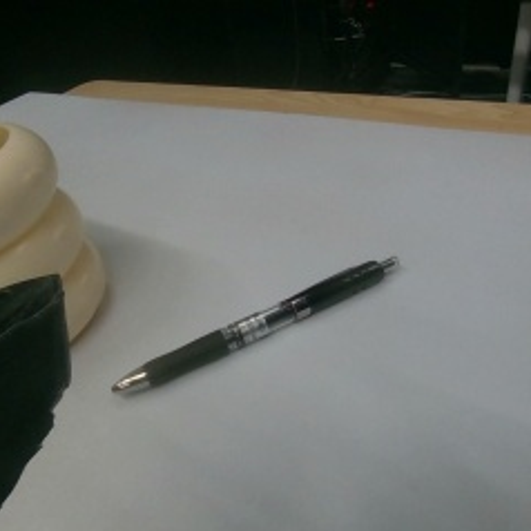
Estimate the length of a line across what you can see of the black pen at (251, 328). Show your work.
True size ≈ 15.0 cm
Endpoints: (114, 392), (397, 261)
Apparent size = √((397 - 114)² + (392 - 261)²) = 312 px
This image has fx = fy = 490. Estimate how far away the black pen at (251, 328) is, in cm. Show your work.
Depth = focal length × true size / apparent size = 490 × 15.0 / 312 = 23.6 cm
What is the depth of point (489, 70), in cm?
172.1
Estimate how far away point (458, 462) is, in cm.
16.9
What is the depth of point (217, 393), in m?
0.211
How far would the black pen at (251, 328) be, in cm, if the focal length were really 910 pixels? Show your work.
Depth = focal length × true size / apparent size = 910 × 15.0 / 312 = 43.8 cm
